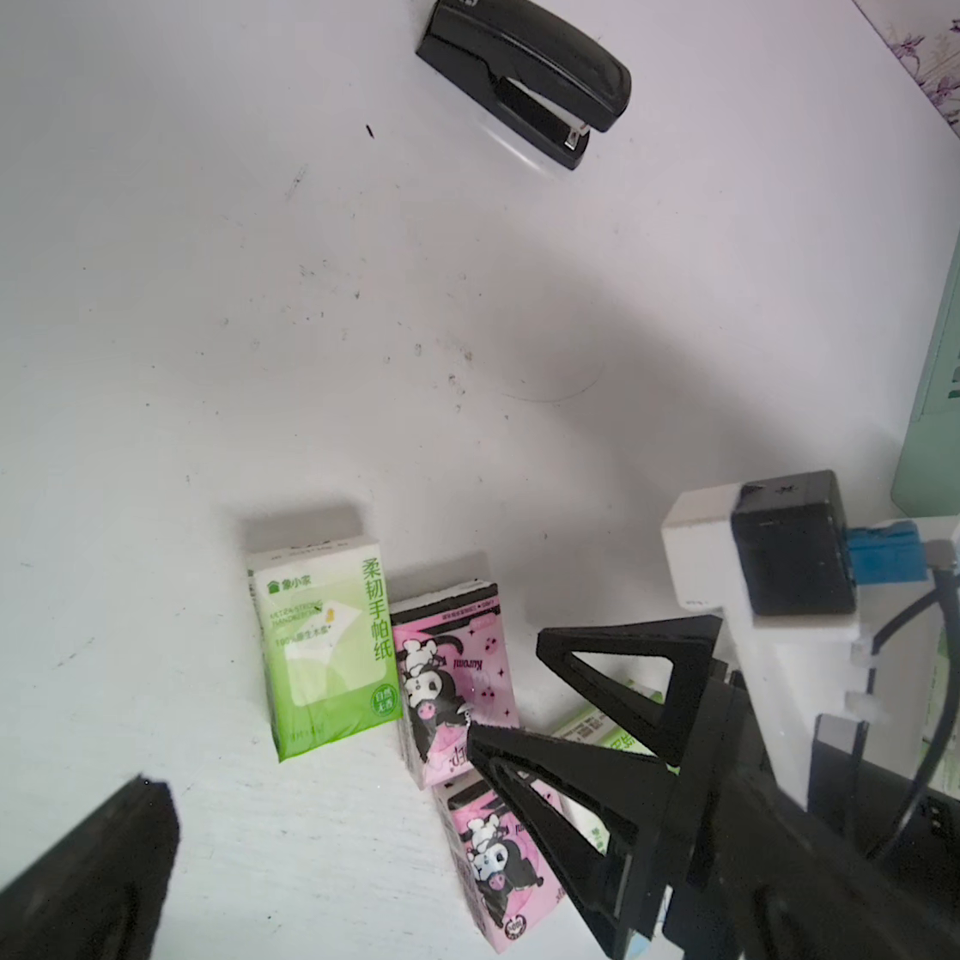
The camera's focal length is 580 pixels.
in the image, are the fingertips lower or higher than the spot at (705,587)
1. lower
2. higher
1
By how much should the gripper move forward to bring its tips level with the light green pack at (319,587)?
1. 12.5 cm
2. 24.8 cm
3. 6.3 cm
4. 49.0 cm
1
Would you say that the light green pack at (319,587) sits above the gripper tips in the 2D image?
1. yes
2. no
1
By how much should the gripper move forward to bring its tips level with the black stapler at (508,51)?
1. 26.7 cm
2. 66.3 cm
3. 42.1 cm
1
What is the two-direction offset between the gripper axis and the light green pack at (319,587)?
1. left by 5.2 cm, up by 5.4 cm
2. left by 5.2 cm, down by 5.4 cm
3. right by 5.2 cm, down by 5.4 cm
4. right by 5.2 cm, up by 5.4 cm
2
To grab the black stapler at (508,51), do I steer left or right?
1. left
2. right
2
